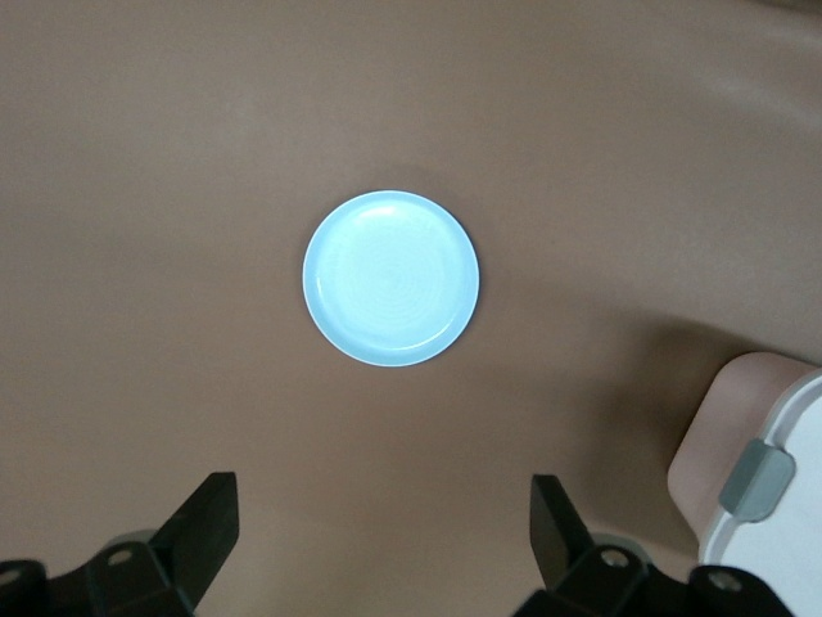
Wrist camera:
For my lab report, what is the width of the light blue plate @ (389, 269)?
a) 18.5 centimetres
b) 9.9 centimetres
a
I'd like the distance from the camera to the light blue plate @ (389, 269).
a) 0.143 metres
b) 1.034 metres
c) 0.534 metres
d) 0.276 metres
c
